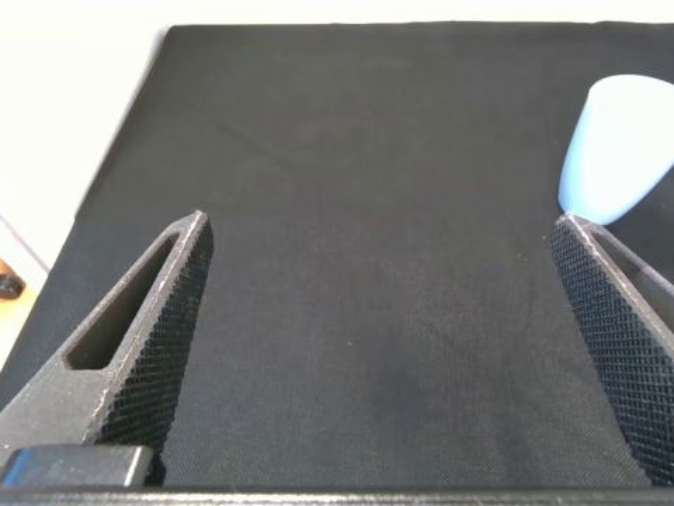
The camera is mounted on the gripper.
<question>What is the depth value of pixel (560, 120)? Tell me briefly.</question>
<answer>That's 48.0 cm.</answer>
<question>If I'm looking through this camera, how far away is pixel (313, 114)? Tell me briefly.</question>
<answer>I'd say 49.6 cm.</answer>
<question>please estimate depth for pixel (183, 205)
Tell me briefly.</question>
<answer>Close to 41.9 cm.</answer>
<question>I want to know how far pixel (556, 103) is from pixel (183, 205). Tell me briefly.</question>
<answer>approx 41.3 cm</answer>
<question>Find the difference in distance from the camera, pixel (556, 103) versus pixel (384, 315). Tell me briefly.</question>
<answer>Estimated 15.6 cm.</answer>
<question>What distance is pixel (271, 241) from the camera at? Tell me briefly.</question>
<answer>39.0 cm, roughly.</answer>
<question>Can you tell how far pixel (584, 440) is from the camera? Tell me briefly.</question>
<answer>I'd estimate 28.4 cm.</answer>
<question>From pixel (384, 315), how far is pixel (584, 440)? Tell me briefly.</question>
<answer>The distance is about 15.3 cm.</answer>
